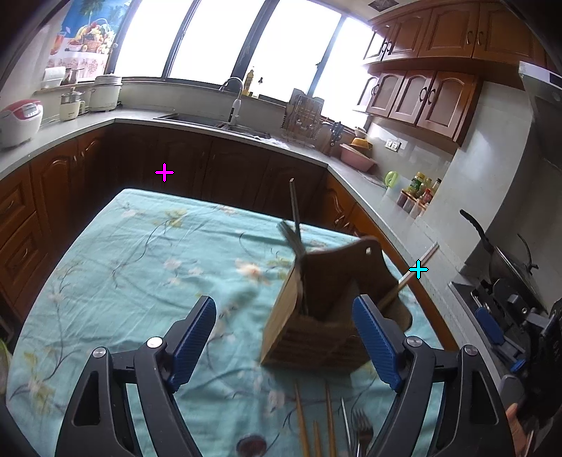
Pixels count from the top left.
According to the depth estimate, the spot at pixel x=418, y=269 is 23.5 centimeters from the camera.
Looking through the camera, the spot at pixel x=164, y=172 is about 114.5 centimeters away.
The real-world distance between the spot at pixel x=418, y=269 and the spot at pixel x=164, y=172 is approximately 137.1 centimeters.
